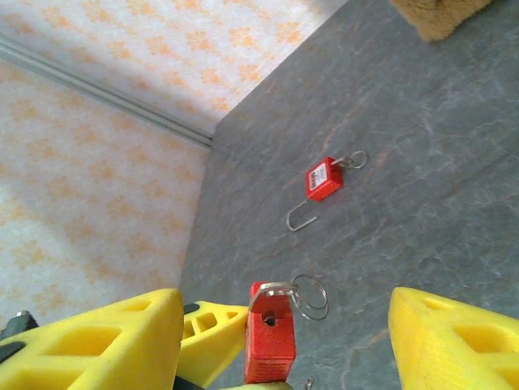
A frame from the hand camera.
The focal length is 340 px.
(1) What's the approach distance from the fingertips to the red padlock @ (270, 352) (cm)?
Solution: 3.4 cm
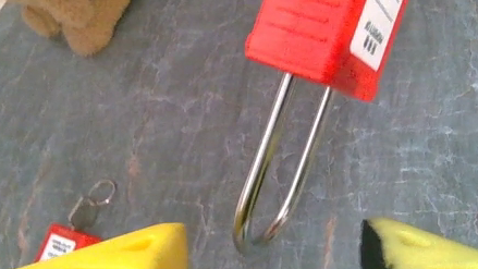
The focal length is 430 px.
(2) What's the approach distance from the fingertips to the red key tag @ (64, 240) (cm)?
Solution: 15.6 cm
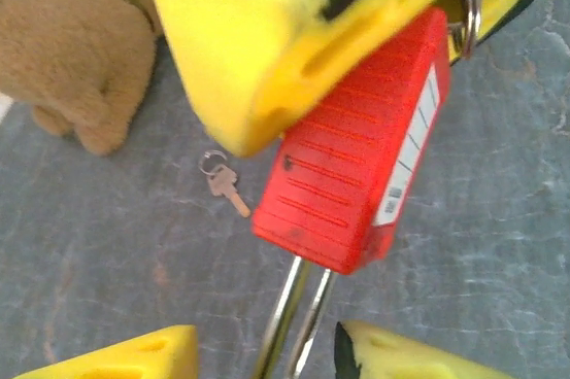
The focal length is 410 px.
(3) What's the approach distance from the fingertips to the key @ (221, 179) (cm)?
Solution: 22.0 cm
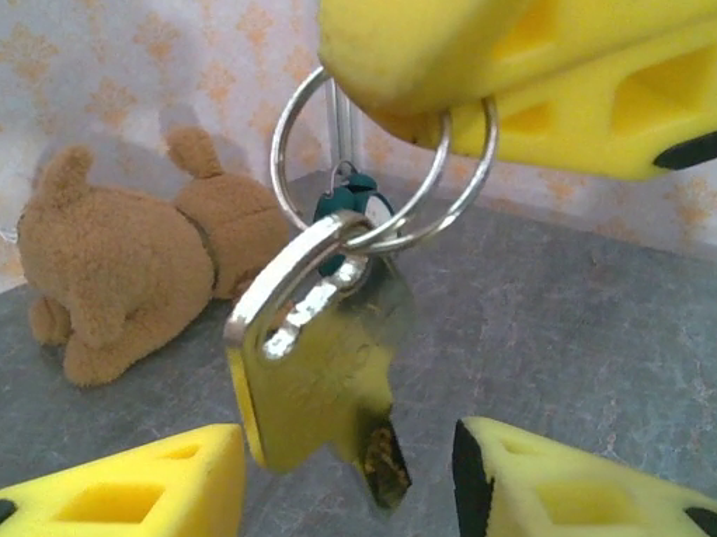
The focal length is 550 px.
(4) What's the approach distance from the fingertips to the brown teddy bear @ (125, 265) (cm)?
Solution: 27.5 cm
